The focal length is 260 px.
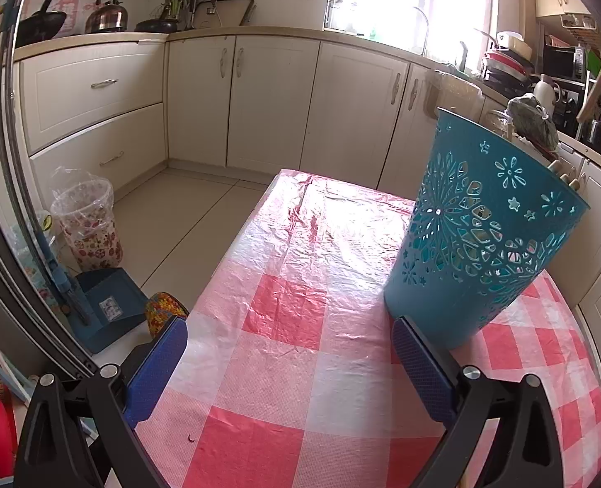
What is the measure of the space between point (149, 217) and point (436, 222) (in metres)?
1.069

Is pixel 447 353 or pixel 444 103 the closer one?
pixel 447 353

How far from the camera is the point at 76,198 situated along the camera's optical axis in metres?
0.579

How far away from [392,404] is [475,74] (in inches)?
73.60

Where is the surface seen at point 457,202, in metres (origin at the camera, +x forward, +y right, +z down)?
(0.125, 0.090, -0.024)

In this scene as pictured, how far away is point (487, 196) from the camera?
106 mm

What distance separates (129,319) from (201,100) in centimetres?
101.3

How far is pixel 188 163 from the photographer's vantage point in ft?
4.082

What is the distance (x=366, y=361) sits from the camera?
0.162 metres

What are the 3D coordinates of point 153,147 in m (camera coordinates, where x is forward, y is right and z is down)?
(1.084, -0.749, -0.500)

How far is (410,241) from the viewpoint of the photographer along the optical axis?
0.583 ft

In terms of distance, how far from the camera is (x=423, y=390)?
7.5 cm

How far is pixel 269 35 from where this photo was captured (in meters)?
0.801

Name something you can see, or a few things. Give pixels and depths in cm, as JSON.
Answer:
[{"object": "desk", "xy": [274, 308], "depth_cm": 18.3}, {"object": "teal basket", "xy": [485, 233], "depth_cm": 11.3}, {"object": "dustpan", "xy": [108, 304], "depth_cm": 56.8}]

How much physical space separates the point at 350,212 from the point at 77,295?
688 mm

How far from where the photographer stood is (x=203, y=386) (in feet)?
0.411

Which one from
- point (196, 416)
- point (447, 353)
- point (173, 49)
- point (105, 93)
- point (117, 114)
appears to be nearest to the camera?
point (447, 353)
